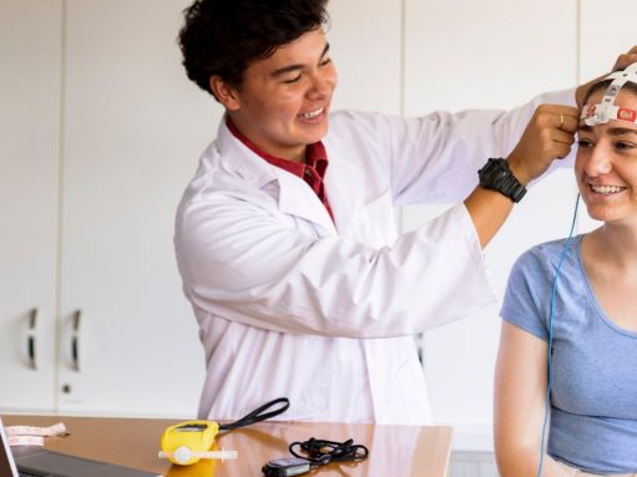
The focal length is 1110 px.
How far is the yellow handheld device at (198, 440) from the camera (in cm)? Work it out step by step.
Edge pixels: (168, 462), (236, 451)
Real size ~ 10.3 cm
Apparent size = sqrt((236 - 168)**2 + (462 - 451)**2) = 69 px
Distance = focal length * real size / apparent size = 1110 * 10.3 / 69 = 165.7 cm
